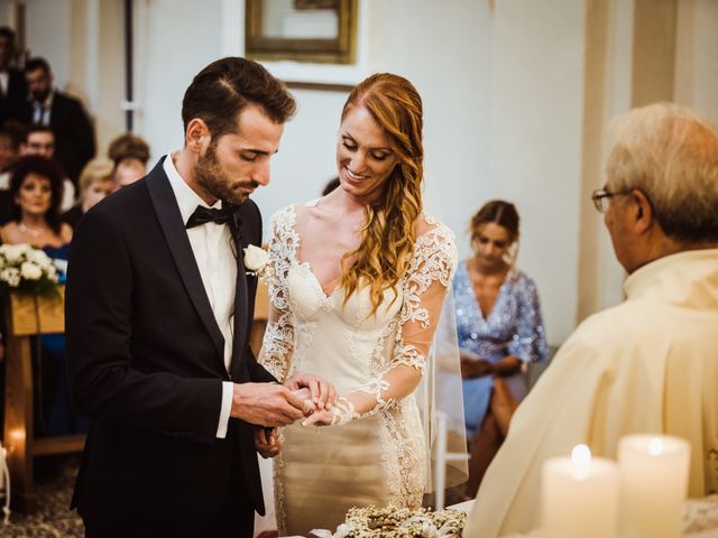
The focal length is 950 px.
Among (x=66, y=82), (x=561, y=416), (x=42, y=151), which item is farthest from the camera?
(x=66, y=82)

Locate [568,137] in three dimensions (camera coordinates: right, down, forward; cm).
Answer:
(117, -74, 532)

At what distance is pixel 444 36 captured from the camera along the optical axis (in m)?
6.21

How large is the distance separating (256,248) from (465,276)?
3.03 meters

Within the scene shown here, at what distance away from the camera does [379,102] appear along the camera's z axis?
8.44ft

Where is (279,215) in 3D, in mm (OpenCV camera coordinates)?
(-237, -160, 2852)

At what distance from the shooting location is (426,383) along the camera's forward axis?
10.00 ft

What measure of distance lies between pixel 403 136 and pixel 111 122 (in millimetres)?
6707

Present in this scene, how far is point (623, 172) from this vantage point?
5.64ft

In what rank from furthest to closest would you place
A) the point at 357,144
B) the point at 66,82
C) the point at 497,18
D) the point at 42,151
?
the point at 66,82 → the point at 42,151 → the point at 497,18 → the point at 357,144

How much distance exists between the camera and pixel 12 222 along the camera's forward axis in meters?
6.00

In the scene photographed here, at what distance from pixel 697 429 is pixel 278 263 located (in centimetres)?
143

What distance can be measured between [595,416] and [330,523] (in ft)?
4.32

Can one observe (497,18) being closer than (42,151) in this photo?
Yes

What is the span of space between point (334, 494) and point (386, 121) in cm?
107

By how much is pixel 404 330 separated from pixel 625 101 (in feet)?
9.66

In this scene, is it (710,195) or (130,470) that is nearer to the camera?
(710,195)

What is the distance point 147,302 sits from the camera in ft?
6.72

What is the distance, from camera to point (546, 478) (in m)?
1.16

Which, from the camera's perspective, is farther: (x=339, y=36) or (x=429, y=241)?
(x=339, y=36)

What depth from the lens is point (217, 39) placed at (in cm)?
706

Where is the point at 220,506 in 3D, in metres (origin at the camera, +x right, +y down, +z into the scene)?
(-0.32, 0.55, 2.21)

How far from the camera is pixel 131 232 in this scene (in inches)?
80.4
